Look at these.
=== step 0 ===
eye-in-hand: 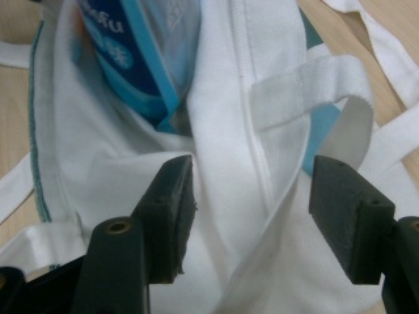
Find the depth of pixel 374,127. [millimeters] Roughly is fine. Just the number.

202

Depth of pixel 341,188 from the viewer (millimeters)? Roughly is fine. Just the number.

79

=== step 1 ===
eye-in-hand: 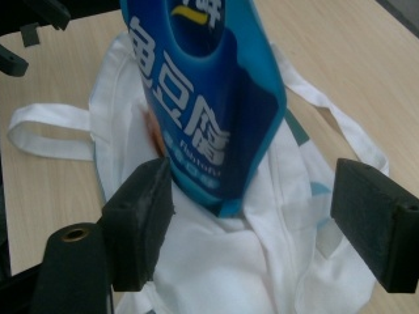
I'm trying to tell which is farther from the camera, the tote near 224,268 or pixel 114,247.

tote near 224,268

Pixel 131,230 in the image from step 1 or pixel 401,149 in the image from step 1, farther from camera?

pixel 401,149 in the image from step 1

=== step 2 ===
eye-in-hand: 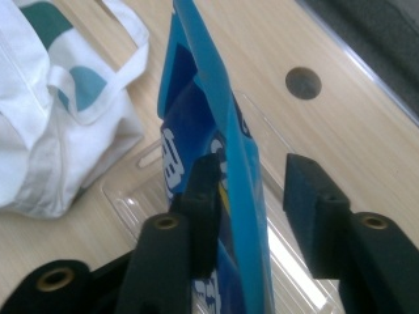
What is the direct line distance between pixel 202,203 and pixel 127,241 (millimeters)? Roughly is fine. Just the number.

256

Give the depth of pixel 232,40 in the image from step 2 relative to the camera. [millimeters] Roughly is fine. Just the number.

381

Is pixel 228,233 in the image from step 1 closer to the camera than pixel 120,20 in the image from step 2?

Yes

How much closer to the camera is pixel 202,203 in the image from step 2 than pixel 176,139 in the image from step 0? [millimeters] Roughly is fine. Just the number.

113

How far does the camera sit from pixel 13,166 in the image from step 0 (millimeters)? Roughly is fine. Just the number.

224

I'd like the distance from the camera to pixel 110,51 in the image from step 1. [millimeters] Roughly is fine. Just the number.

311

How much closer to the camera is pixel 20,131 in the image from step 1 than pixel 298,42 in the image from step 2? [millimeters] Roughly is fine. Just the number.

58

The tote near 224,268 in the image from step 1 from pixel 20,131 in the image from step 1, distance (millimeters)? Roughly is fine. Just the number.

273

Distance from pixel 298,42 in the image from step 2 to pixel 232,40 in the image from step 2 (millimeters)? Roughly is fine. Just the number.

92

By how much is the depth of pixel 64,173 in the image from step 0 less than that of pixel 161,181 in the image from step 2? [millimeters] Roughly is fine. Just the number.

139

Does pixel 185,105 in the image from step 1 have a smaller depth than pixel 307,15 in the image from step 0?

Yes

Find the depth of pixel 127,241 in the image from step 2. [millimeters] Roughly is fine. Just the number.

304

